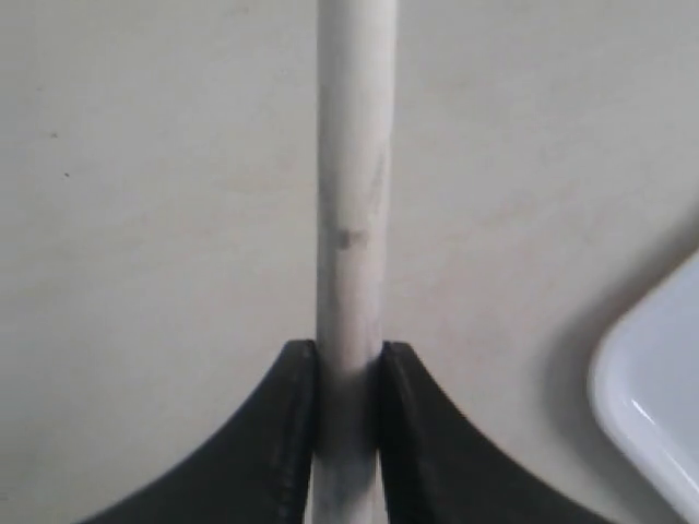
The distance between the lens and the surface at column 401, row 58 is 21 cm.
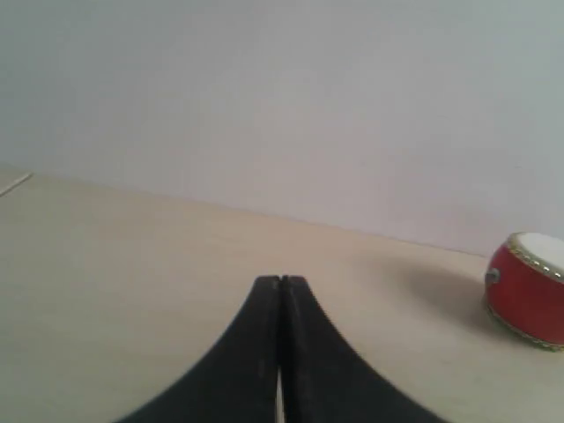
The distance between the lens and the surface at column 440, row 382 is 45 cm.
